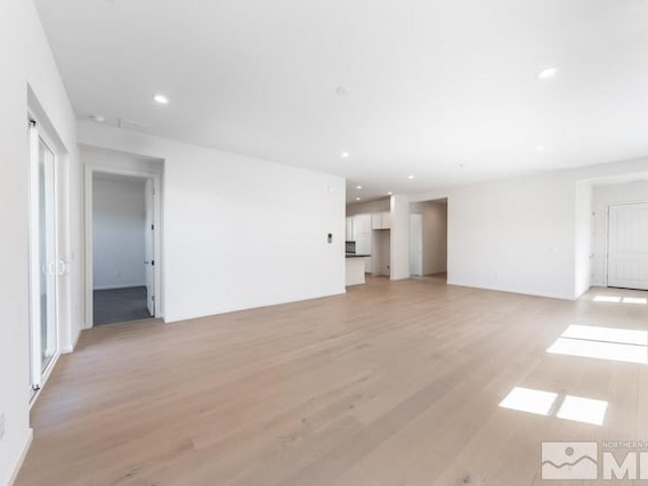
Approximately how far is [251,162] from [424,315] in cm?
405

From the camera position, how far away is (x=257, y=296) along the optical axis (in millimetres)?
5300

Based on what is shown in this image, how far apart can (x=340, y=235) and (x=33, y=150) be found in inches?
202

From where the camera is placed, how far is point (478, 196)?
7336mm

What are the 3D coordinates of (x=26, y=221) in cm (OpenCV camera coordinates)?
(-190, -13, 190)

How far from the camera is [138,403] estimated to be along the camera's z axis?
2279 mm

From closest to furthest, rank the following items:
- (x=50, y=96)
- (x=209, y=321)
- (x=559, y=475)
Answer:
(x=559, y=475) < (x=50, y=96) < (x=209, y=321)

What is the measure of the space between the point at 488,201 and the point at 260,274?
5.94 meters

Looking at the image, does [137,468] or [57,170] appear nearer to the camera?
[137,468]

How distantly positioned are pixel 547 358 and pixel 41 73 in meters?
5.14

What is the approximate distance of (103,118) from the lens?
366 cm

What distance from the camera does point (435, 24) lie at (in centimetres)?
196

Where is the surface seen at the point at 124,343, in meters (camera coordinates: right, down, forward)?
(-2.41, 1.23, 3.55)

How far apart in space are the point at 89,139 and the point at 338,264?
15.8 feet

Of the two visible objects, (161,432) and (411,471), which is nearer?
(411,471)

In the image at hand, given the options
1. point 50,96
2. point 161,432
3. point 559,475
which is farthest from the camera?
point 50,96

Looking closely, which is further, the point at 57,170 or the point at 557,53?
the point at 57,170

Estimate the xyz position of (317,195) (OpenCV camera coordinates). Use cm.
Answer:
(-12, -105, 631)

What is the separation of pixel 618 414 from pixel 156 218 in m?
5.71

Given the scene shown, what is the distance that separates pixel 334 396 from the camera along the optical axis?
7.51ft

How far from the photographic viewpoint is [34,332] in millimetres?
2577

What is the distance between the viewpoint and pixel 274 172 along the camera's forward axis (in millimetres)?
5561

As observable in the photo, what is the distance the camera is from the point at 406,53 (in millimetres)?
2268
